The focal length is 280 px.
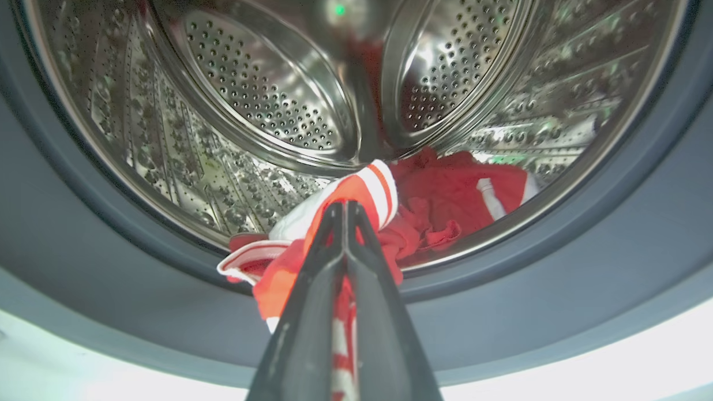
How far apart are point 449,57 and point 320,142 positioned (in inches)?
9.68

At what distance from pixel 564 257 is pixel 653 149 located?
0.234 feet

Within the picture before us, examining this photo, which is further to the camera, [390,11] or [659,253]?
[390,11]

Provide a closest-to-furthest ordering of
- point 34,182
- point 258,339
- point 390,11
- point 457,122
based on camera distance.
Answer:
point 34,182 → point 258,339 → point 390,11 → point 457,122

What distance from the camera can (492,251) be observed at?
0.695 feet

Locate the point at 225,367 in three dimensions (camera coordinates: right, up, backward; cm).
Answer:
(-7.9, -10.1, -16.9)

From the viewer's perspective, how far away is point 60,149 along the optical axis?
0.13m

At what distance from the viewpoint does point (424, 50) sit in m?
0.40

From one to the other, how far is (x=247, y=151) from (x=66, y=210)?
347 millimetres

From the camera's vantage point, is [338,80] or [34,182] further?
[338,80]

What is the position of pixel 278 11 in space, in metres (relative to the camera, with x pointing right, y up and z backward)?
(-0.105, 0.254, -0.364)

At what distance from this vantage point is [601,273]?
14.6 cm

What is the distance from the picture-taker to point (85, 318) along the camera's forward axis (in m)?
0.13

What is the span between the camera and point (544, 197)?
20.0cm

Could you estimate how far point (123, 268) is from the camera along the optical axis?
155 mm

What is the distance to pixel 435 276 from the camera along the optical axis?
0.23 metres

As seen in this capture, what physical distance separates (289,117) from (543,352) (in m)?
0.44

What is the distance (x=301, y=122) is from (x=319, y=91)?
6.3 cm

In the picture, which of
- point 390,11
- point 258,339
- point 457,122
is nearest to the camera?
point 258,339

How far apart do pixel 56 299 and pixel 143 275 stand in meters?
0.05

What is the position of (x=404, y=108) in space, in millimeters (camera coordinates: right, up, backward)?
(79, 152, -461)

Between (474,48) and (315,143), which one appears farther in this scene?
(315,143)

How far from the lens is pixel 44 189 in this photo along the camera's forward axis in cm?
12.1
